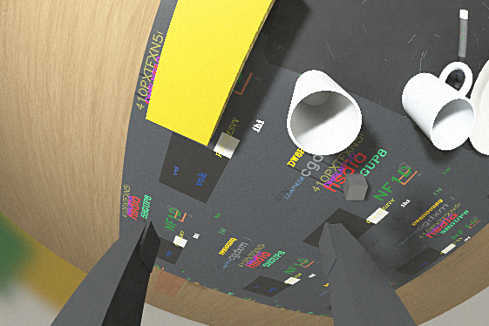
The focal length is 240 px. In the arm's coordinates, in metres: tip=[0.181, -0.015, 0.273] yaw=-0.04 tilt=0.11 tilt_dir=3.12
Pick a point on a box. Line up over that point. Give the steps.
Box: pixel (210, 41)
Spot straight below the gripper: (269, 80)
Gap right in the image ≈ -0.063 m
Gap up in the image ≈ 0.062 m
Image right, in the arm's axes = (cos(yaw), sin(yaw)) = (cos(-0.04), sin(-0.04)) = (0.999, -0.040)
Image up, in the arm's axes = (-sin(yaw), cos(yaw)) = (0.040, 0.999)
Move = gap right × image right + gap up × image up = -0.063 × (0.999, -0.040) + 0.062 × (0.040, 0.999) = (-0.060, 0.064) m
Target = tip + move = (0.181, -0.015) + (-0.060, 0.064) = (0.121, 0.049) m
Distance to move = √((-0.060)² + 0.064²) = 0.088 m
Lined up already (within 0.02 m)? 0.088 ≥ 0.02, so no
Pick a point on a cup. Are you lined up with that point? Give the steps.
Cup: pixel (322, 115)
Spot straight below the gripper: (269, 80)
Gap right in the image ≈ 0.070 m
Gap up in the image ≈ -0.031 m
Image right, in the arm's axes = (cos(yaw), sin(yaw)) = (cos(-0.04), sin(-0.04)) = (0.999, -0.040)
Image up, in the arm's axes = (-sin(yaw), cos(yaw)) = (0.040, 0.999)
Move = gap right × image right + gap up × image up = 0.070 × (0.999, -0.040) + (-0.031) × (0.040, 0.999) = (0.069, -0.034) m
Target = tip + move = (0.181, -0.015) + (0.069, -0.034) = (0.250, -0.049) m
Distance to move = √(0.069² + (-0.034)²) = 0.077 m
Lined up (within 0.02 m)? 0.077 ≥ 0.02, so no
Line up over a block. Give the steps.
Block: pixel (355, 186)
Spot straight below the gripper: (269, 80)
Gap right in the image ≈ 0.143 m
Gap up in the image ≈ -0.149 m
Image right, in the arm's axes = (cos(yaw), sin(yaw)) = (cos(-0.04), sin(-0.04)) = (0.999, -0.040)
Image up, in the arm's axes = (-sin(yaw), cos(yaw)) = (0.040, 0.999)
Move = gap right × image right + gap up × image up = 0.143 × (0.999, -0.040) + (-0.149) × (0.040, 0.999) = (0.137, -0.155) m
Target = tip + move = (0.181, -0.015) + (0.137, -0.155) = (0.318, -0.170) m
Distance to move = √(0.137² + (-0.155)²) = 0.207 m
Lined up already (within 0.02 m)? 0.207 ≥ 0.02, so no
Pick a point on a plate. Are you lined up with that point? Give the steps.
Plate: pixel (488, 93)
Spot straight below the gripper: (269, 80)
Gap right in the image ≈ 0.364 m
Gap up in the image ≈ 0.033 m (as if seen from straight overhead; perspective puts the point's pixel below the landing spot)
Image right, in the arm's axes = (cos(yaw), sin(yaw)) = (cos(-0.04), sin(-0.04)) = (0.999, -0.040)
Image up, in the arm's axes = (-sin(yaw), cos(yaw)) = (0.040, 0.999)
Move = gap right × image right + gap up × image up = 0.364 × (0.999, -0.040) + 0.033 × (0.040, 0.999) = (0.365, 0.018) m
Target = tip + move = (0.181, -0.015) + (0.365, 0.018) = (0.546, 0.003) m
Distance to move = √(0.365² + 0.018²) = 0.365 m
Lined up (within 0.02 m)? 0.365 ≥ 0.02, so no
